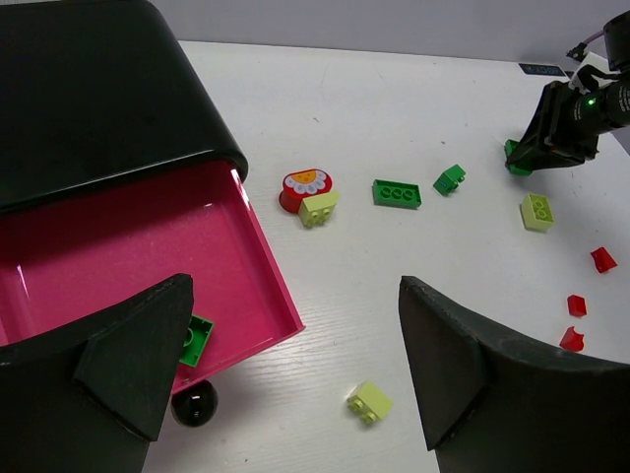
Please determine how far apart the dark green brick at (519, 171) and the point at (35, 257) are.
roughly 629 millimeters
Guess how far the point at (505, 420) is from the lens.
roughly 68 millimeters
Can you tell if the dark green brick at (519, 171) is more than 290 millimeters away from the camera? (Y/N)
Y
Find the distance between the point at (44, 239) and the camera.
roughly 260 millimeters
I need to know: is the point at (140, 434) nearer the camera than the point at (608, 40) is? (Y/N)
Y
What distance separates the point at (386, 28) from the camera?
roughly 653 millimeters
